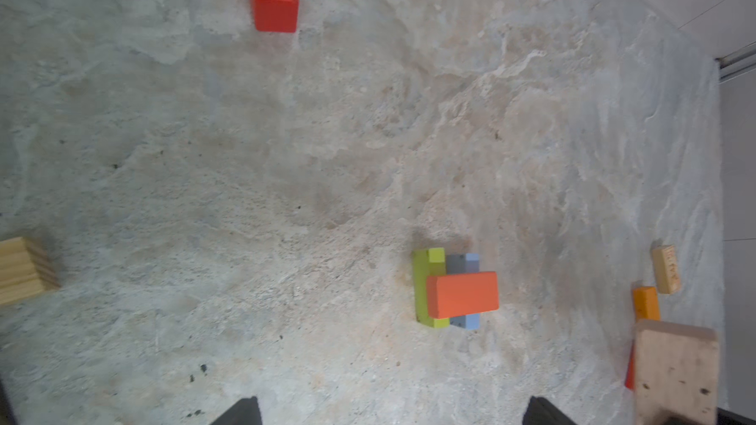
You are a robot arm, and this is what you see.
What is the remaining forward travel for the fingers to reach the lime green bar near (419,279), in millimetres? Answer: ~146 mm
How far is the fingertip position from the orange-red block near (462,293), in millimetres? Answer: ~139 mm
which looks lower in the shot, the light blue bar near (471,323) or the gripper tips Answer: the gripper tips
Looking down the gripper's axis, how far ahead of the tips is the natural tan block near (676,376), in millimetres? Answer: ~35 mm
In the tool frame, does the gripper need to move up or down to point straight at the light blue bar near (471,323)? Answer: down
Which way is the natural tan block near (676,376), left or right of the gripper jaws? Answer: right
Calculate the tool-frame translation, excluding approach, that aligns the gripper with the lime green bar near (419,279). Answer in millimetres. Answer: right: 25 mm, down: 43 mm
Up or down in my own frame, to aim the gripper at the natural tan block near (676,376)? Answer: down
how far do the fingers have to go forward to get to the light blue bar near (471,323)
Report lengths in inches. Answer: ~5.0 in
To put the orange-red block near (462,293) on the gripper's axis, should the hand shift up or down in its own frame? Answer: down
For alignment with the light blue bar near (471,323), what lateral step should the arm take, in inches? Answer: right: 2.7 in
